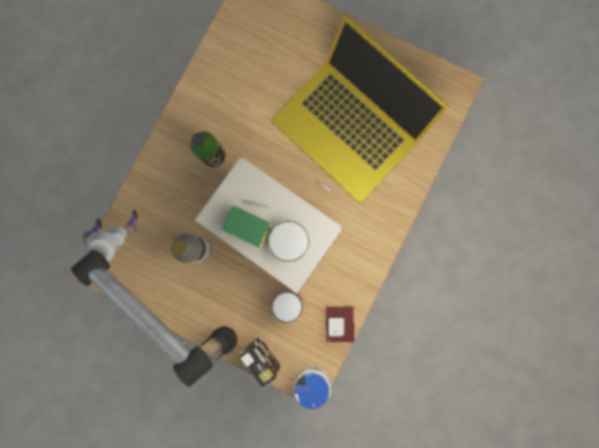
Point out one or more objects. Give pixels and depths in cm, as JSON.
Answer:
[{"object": "laptop", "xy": [359, 112], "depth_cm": 154.2}, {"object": "can", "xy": [288, 241], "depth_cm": 121.1}, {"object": "box", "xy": [340, 323], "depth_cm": 149.1}]

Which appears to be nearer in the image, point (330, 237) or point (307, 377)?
point (330, 237)

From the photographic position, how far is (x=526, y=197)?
212.2 cm

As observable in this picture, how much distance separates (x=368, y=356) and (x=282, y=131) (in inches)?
37.16

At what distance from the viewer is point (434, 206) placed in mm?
2132

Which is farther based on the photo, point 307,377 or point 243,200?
point 307,377

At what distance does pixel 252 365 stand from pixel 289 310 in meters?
0.156

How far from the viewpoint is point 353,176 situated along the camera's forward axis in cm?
153.1

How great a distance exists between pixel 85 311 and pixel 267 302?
3.061ft

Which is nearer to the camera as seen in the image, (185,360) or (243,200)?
(185,360)

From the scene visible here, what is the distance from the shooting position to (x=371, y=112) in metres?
1.542

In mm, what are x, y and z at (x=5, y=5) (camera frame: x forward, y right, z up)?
(2248, -1127, 840)

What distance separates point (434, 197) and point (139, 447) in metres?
1.362

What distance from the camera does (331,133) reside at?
154.2 centimetres

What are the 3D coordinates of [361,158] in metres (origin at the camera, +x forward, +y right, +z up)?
(1.534, 0.161, 0.170)

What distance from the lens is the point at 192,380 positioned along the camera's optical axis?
112.5 cm

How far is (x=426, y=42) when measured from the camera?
217.6 centimetres

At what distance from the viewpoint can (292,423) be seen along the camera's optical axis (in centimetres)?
209.7
